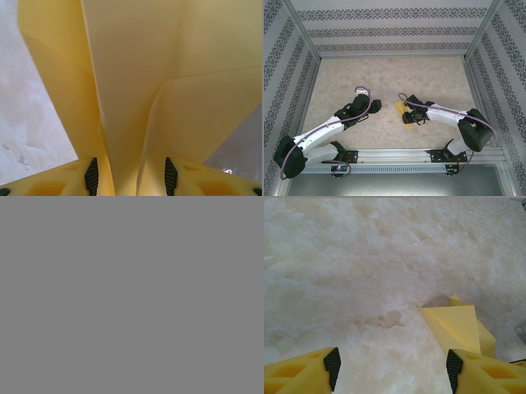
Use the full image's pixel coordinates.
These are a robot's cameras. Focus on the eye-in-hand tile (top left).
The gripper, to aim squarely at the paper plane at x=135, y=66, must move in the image up.
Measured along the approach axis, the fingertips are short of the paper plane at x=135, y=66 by 32 millimeters.
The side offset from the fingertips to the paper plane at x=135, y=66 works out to 2 millimeters to the right.
